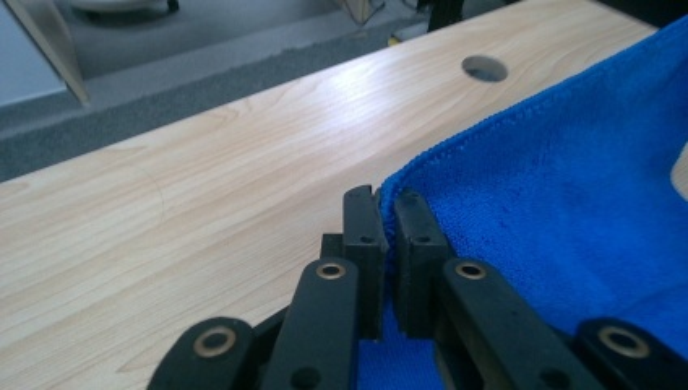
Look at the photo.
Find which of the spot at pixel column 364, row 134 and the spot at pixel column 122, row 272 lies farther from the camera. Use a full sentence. Measured from the camera, the farther of the spot at pixel column 364, row 134 and the spot at pixel column 122, row 272 is the spot at pixel column 364, row 134.
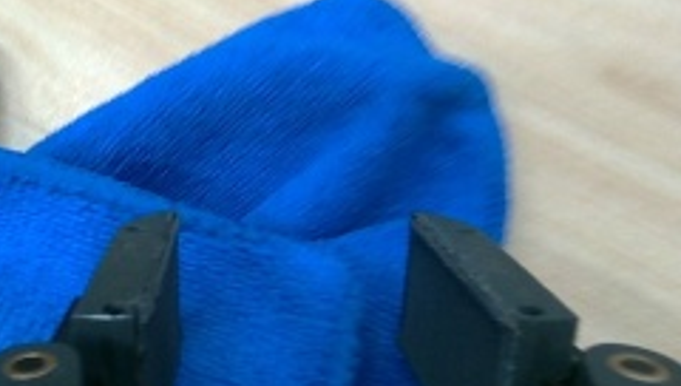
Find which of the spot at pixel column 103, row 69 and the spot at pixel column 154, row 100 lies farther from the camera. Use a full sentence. Measured from the camera, the farther of the spot at pixel column 103, row 69 and the spot at pixel column 154, row 100 is the spot at pixel column 103, row 69.
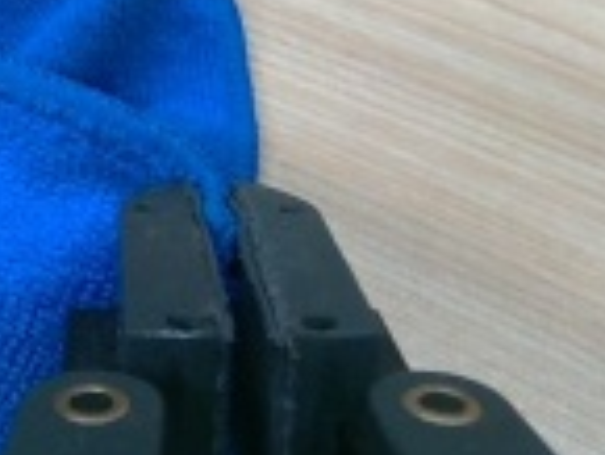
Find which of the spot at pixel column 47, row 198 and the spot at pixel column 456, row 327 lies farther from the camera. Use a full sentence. Measured from the camera, the farther of the spot at pixel column 47, row 198 and the spot at pixel column 456, row 327 is the spot at pixel column 456, row 327.
